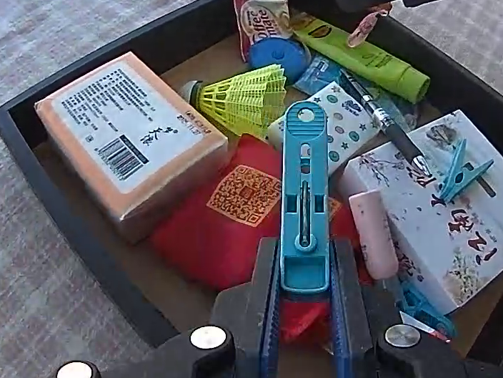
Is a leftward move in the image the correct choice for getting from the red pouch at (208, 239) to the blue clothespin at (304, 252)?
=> No
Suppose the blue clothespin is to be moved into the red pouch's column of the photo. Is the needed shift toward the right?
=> No
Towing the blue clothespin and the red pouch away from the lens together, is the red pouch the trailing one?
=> No
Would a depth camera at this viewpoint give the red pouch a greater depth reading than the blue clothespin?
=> Yes
